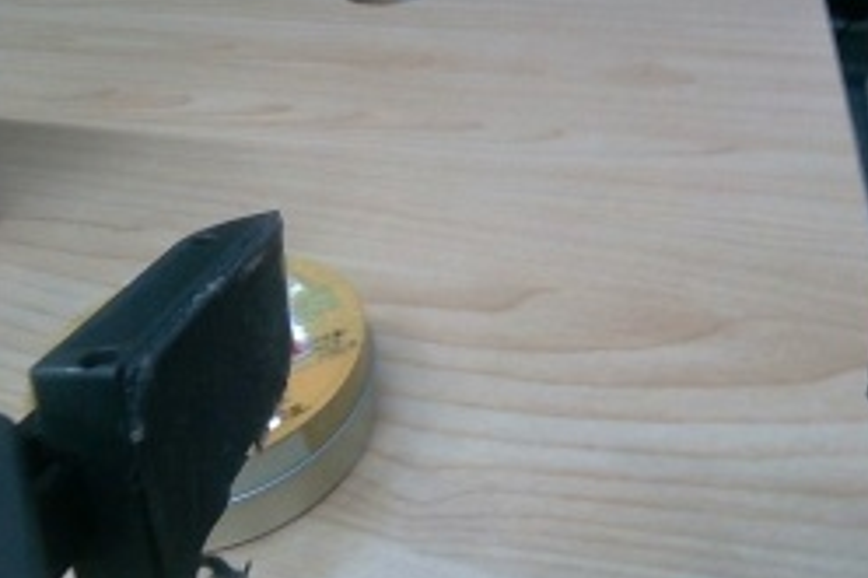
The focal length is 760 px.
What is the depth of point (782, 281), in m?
0.217
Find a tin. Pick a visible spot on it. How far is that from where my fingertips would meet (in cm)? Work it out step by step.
Where the fingertips would meet: at (566, 268), depth ≈ 11.2 cm
Tin: at (306, 397), depth ≈ 15.2 cm
Forward = object depth − fingertip depth = 15.2 − 11.2 = 4.0 cm
Right of the fingertips ≈ -4.9 cm
Down from the fingertips ≈ 2.8 cm
Total distance = √(forward² + right² + down²) = √(4.0² + (-4.9)² + 2.8²) = 6.9 cm
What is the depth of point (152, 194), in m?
0.268
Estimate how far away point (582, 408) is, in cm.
17.9
